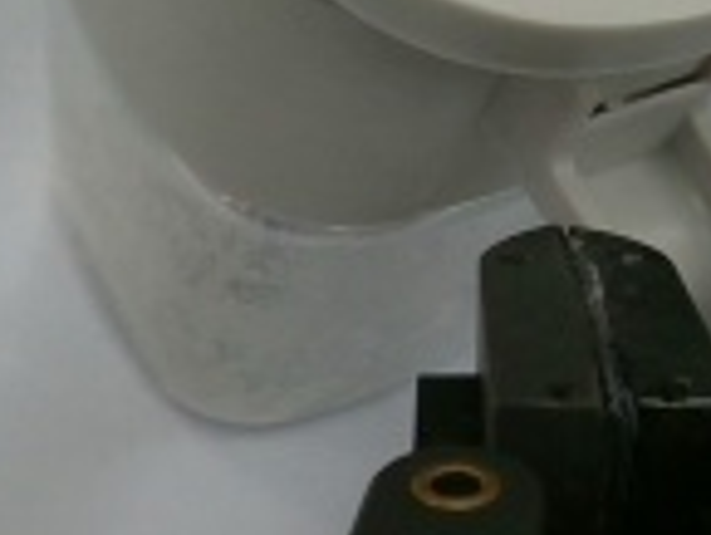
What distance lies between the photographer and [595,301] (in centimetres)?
9.4

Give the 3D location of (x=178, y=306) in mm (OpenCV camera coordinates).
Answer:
(-26, 6, 165)

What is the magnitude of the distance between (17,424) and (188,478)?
0.028m

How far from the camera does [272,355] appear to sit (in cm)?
16.4

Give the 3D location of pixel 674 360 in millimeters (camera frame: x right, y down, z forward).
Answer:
(26, 8, 85)

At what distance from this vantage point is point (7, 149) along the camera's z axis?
199 millimetres

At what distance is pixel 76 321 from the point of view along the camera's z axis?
0.610 feet

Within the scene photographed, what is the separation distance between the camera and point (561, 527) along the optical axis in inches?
3.22

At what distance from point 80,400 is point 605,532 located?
4.60 inches

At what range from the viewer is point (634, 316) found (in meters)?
0.091

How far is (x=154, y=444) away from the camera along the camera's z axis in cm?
17.8

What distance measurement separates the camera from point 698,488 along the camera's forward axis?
0.081 m

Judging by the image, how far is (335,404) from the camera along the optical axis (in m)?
0.184

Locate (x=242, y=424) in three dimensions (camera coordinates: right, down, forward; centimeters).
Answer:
(-1.8, 2.7, 18.1)
